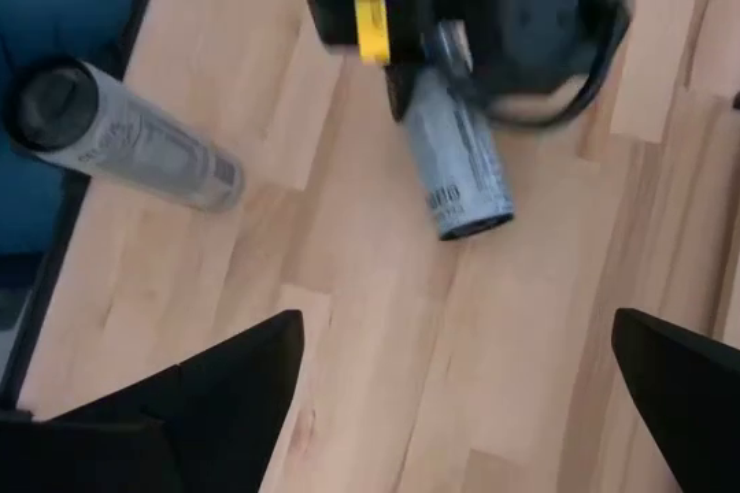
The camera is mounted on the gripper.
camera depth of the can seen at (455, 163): 28.2 centimeters
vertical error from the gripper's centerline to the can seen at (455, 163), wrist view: up by 0.8 centimeters
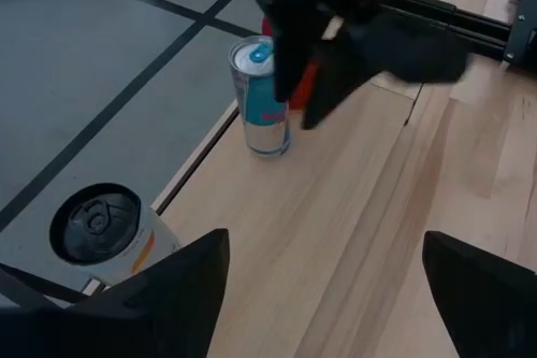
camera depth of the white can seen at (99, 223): 21.0 centimeters
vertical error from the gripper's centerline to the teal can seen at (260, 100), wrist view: up by 2.2 centimeters
